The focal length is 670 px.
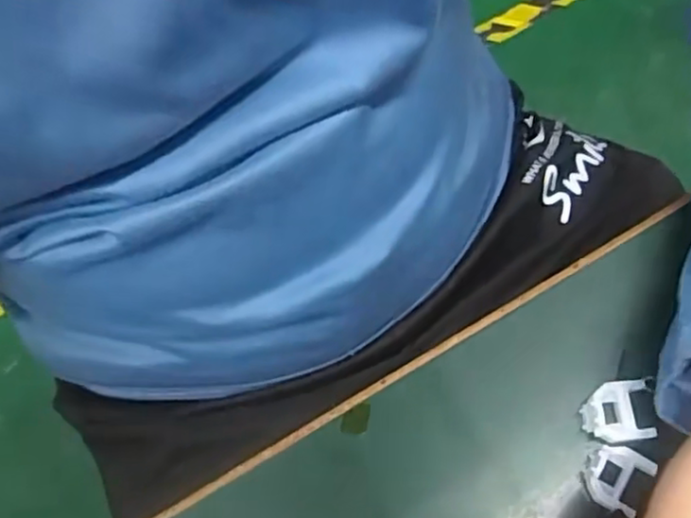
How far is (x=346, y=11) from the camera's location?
29.6cm

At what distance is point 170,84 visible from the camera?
282 millimetres

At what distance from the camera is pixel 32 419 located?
42.37 inches

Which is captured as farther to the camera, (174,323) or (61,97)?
(174,323)

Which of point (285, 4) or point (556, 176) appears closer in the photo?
point (285, 4)

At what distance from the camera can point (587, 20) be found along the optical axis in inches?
60.25

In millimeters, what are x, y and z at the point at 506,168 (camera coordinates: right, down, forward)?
(109, -58, 454)

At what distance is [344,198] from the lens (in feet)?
1.135

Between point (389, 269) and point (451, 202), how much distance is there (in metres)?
0.060

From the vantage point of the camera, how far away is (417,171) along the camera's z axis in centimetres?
36.3

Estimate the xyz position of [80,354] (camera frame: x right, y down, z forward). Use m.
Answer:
(-0.153, 0.060, 0.414)

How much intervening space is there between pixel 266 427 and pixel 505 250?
0.195 meters

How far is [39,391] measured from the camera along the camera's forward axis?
1.107 meters

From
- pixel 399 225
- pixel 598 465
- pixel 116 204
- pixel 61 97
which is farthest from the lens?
pixel 399 225

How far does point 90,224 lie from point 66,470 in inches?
33.93

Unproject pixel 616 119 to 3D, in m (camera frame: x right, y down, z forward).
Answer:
(0.585, -0.290, 1.441)

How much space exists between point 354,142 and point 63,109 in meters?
0.126

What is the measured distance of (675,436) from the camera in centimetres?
21.2

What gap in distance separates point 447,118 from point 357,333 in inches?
5.10

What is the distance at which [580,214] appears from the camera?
0.453 meters

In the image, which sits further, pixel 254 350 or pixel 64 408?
pixel 64 408

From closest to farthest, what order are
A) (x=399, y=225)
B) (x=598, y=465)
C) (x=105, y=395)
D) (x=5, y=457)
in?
(x=598, y=465), (x=399, y=225), (x=105, y=395), (x=5, y=457)

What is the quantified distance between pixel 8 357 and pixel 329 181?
3.214 feet
